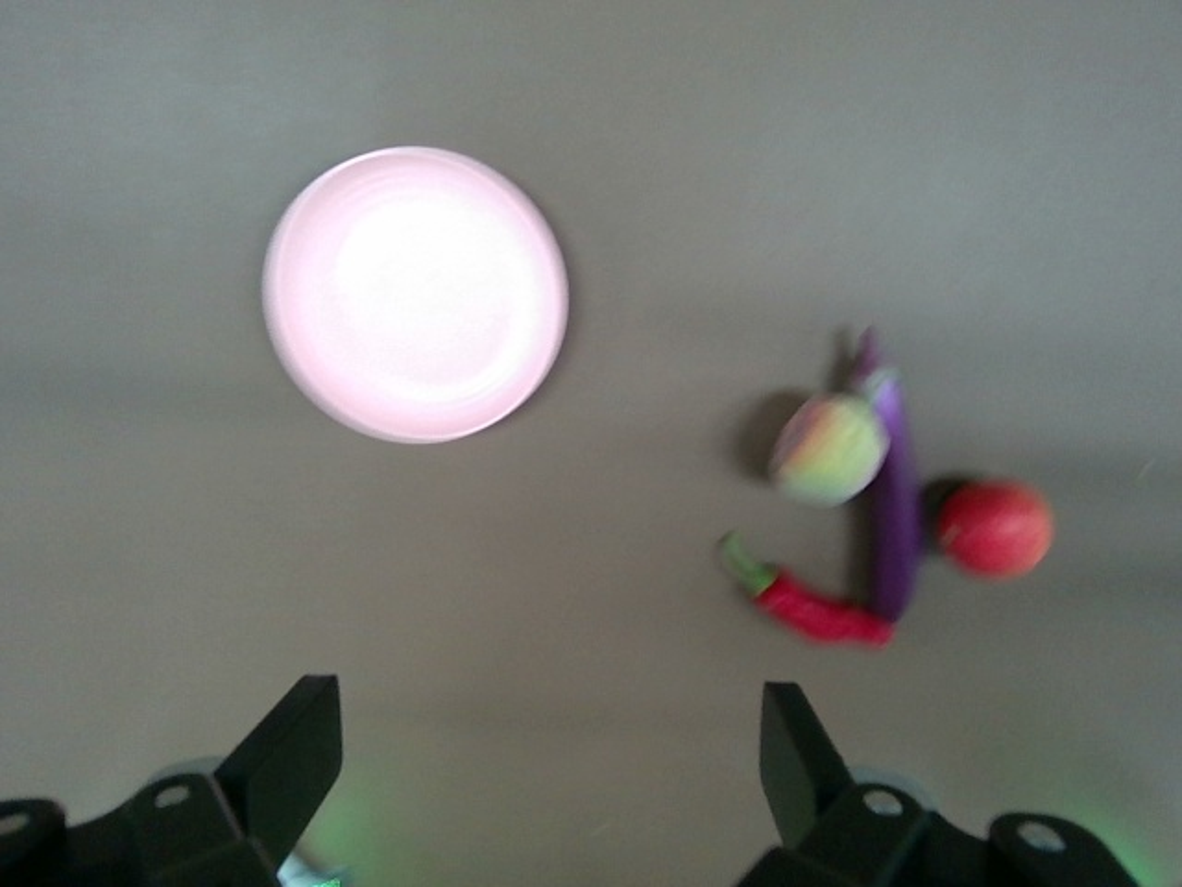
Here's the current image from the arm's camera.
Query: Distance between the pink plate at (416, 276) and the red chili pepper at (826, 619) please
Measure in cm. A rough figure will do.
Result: 42 centimetres or so.
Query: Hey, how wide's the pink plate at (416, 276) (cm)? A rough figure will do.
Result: The pink plate at (416, 276): about 20 centimetres.
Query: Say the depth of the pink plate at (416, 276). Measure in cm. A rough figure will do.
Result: Around 50 centimetres.
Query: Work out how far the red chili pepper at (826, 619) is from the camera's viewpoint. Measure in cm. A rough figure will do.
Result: Estimated at 59 centimetres.
